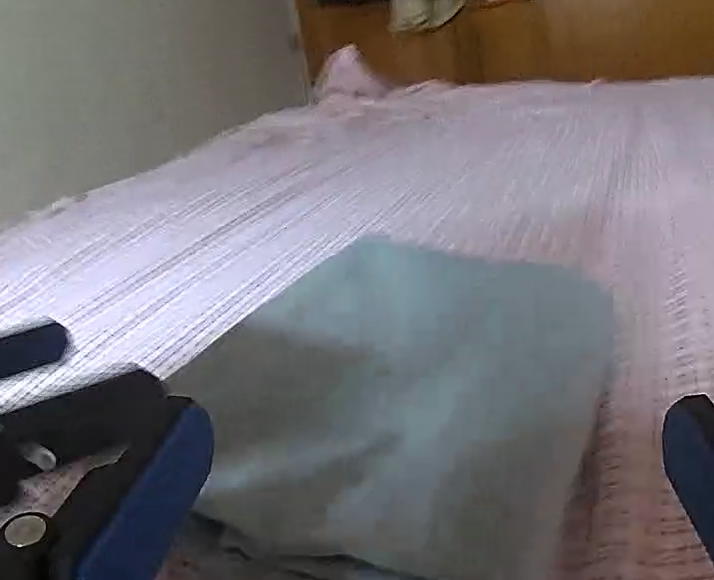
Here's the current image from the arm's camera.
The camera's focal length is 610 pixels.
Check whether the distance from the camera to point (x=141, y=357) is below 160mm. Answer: No
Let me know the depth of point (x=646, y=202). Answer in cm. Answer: 37.1
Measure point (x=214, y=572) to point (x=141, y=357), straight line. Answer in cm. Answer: 17.0
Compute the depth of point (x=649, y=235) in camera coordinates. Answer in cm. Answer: 31.6
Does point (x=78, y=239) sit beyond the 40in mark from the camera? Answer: No
